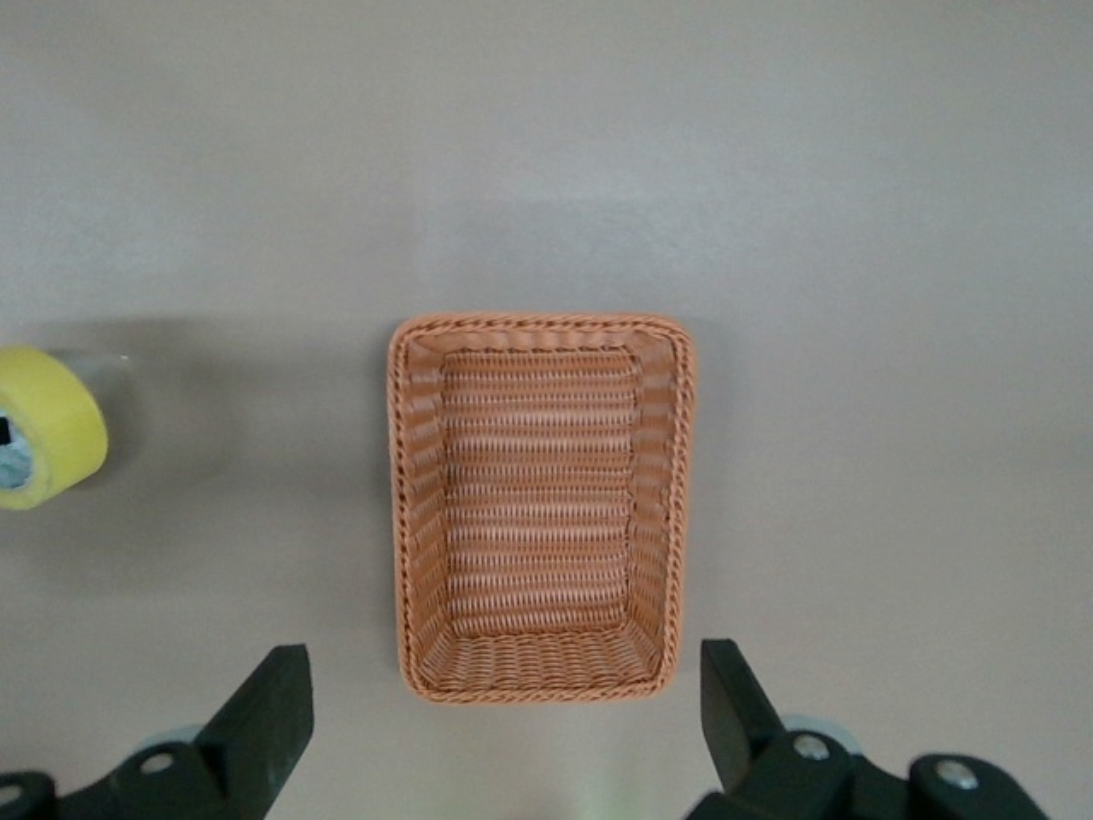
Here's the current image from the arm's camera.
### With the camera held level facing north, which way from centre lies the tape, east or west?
west

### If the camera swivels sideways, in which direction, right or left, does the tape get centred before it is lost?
left

